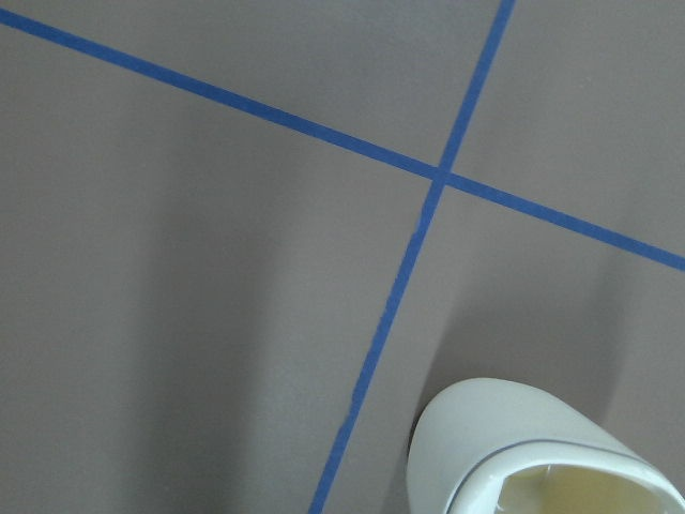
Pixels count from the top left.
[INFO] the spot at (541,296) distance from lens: 38.0 centimetres
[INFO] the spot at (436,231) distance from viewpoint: 37.3 centimetres
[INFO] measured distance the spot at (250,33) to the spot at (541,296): 29.1 centimetres
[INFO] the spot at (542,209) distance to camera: 37.3 centimetres
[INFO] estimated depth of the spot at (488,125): 36.7 centimetres
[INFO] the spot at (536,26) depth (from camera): 36.1 centimetres
